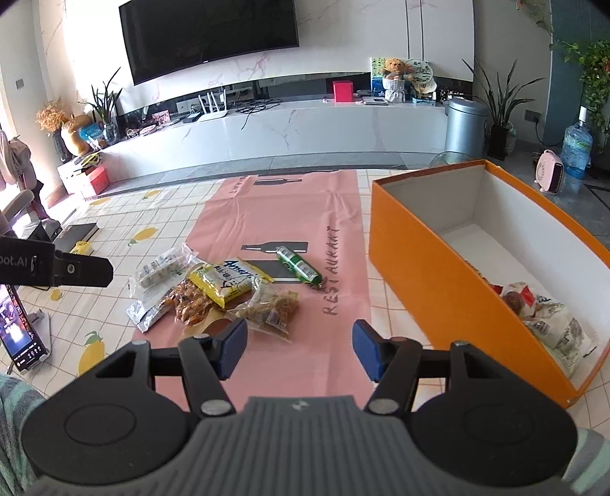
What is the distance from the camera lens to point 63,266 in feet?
0.35

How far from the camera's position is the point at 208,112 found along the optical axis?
173.7 cm

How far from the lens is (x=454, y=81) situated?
147.5 cm

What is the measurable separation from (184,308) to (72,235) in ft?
1.51

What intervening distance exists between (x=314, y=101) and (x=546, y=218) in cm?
169.5

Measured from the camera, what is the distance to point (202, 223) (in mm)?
497

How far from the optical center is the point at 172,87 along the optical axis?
65.07 inches

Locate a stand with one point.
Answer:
(43,335)

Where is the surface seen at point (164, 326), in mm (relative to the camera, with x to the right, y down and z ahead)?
(-172, 87, 326)

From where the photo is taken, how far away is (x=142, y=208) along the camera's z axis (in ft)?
1.91

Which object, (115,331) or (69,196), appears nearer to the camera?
(115,331)

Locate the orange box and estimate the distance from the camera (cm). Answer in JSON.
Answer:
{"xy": [431, 275], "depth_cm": 24.7}

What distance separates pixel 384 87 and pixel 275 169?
88.8cm

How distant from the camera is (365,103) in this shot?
59.82 inches

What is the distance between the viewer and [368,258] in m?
0.38

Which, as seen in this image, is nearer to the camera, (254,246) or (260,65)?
(254,246)

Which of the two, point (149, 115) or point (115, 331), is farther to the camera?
point (149, 115)

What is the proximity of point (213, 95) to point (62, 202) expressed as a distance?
66.24 inches

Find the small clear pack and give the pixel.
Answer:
[271,309]

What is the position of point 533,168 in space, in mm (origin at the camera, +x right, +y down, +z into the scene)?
(1629, -620, 1450)
